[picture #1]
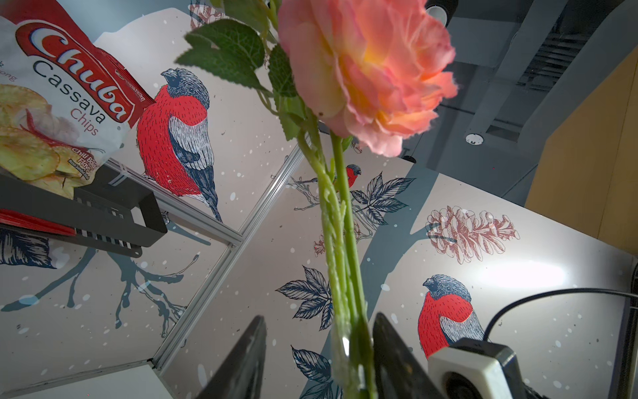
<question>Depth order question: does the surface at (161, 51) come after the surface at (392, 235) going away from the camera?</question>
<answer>nope</answer>
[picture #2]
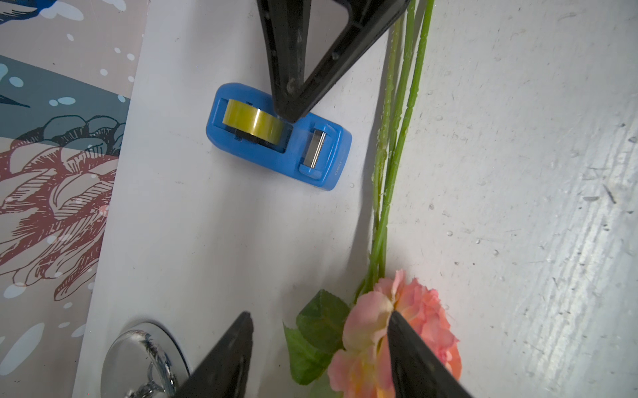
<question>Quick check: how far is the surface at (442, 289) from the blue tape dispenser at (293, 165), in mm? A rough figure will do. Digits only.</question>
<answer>143</answer>
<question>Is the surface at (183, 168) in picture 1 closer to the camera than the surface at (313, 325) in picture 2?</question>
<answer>nope</answer>
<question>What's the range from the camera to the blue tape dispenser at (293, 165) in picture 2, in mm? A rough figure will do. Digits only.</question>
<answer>182</answer>
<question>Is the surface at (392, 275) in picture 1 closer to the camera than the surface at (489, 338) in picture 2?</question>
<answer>nope</answer>
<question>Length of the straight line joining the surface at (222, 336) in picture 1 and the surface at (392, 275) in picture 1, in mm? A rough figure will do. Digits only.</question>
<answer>569</answer>
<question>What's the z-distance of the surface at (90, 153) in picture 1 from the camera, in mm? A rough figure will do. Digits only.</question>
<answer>316</answer>
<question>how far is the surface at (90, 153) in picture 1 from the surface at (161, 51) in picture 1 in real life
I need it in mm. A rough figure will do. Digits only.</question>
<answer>252</answer>
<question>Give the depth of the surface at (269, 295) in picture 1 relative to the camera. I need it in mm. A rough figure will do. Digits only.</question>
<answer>736</answer>
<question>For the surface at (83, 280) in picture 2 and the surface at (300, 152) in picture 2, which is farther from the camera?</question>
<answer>surface at (83, 280) in picture 2</answer>
